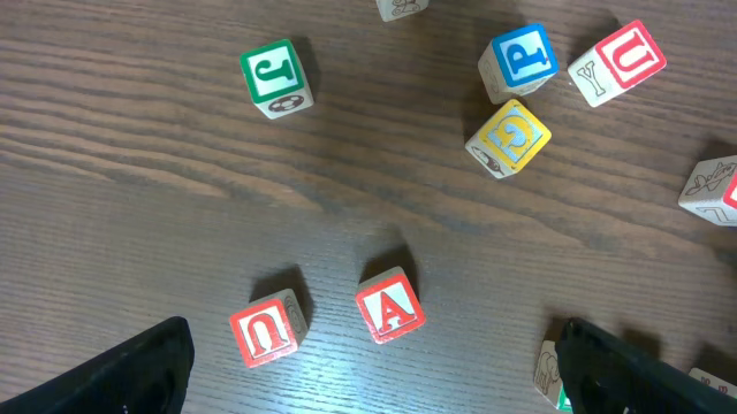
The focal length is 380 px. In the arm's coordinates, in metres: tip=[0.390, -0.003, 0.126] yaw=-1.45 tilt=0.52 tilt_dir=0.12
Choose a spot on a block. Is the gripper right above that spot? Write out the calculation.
Block: pixel (625, 58)
Where the gripper would land: (369, 281)
Offset right in the picture ~ 0.139 m
Offset up in the picture ~ 0.121 m
Picture right, in the arm's axes = (cos(yaw), sin(yaw)) = (cos(-1.45), sin(-1.45)) = (0.121, -0.993)
Picture up, in the arm's axes = (-sin(yaw), cos(yaw)) = (0.993, 0.121)
Move = offset right * picture right + offset up * picture up = 0.139 * (0.121, -0.993) + 0.121 * (0.993, 0.121) = (0.137, -0.123) m
New position = tip + move = (0.390, -0.003) + (0.137, -0.123) = (0.527, -0.126) m
Distance to move = sqrt(0.137**2 + (-0.123)**2) = 0.184 m
Lined up (within 0.02 m)? 0.184 >= 0.02, so no
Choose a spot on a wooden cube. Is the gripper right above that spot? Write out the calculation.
Wooden cube: pixel (513, 137)
Where the gripper would land: (369, 281)
Offset right in the picture ~ 0.077 m
Offset up in the picture ~ 0.077 m
Picture right, in the arm's axes = (cos(yaw), sin(yaw)) = (cos(-1.45), sin(-1.45)) = (0.121, -0.993)
Picture up, in the arm's axes = (-sin(yaw), cos(yaw)) = (0.993, 0.121)
Move = offset right * picture right + offset up * picture up = 0.077 * (0.121, -0.993) + 0.077 * (0.993, 0.121) = (0.086, -0.067) m
New position = tip + move = (0.390, -0.003) + (0.086, -0.067) = (0.476, -0.070) m
Distance to move = sqrt(0.086**2 + (-0.067)**2) = 0.109 m
Lined up (within 0.02 m)? 0.109 >= 0.02, so no
